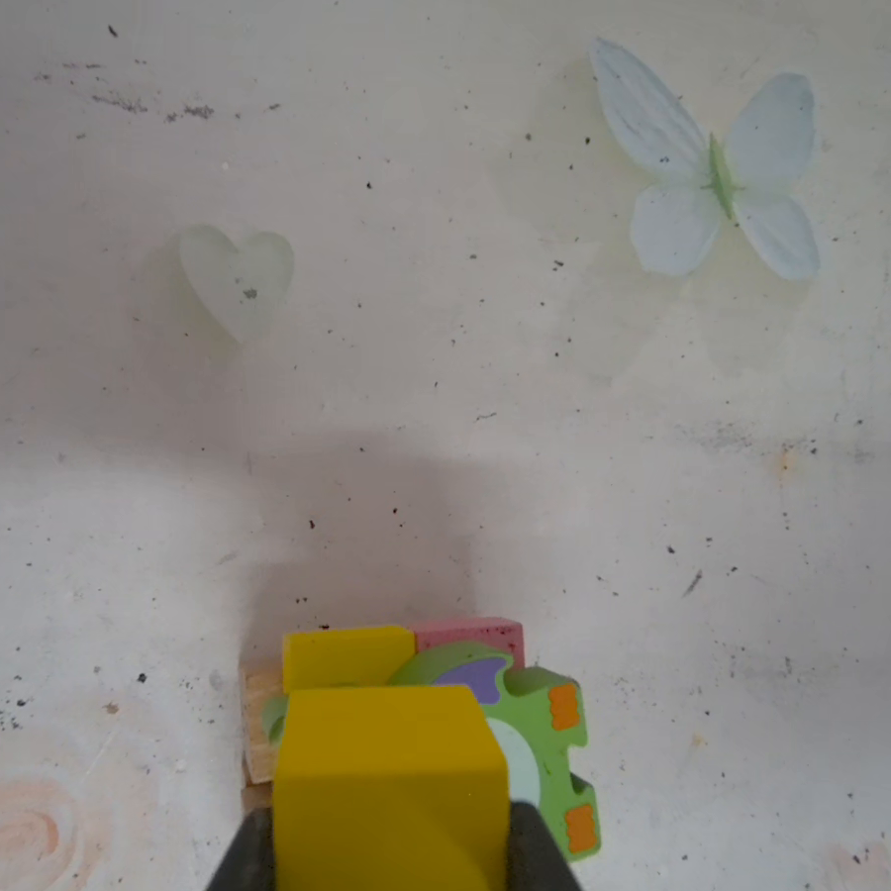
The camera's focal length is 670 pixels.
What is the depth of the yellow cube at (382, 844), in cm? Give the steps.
Actual size ~ 2.9 cm
Endpoints: (274, 847), (506, 842)
Size in pixels = sqrt((506 - 274)**2 + (847 - 842)**2) = 232 px
Depth = focal length * actual size / size in pixels = 670 * 2.9 / 232 = 8.4 cm
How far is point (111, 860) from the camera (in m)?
0.176
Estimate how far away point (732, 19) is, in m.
0.264
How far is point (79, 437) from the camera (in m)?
0.183
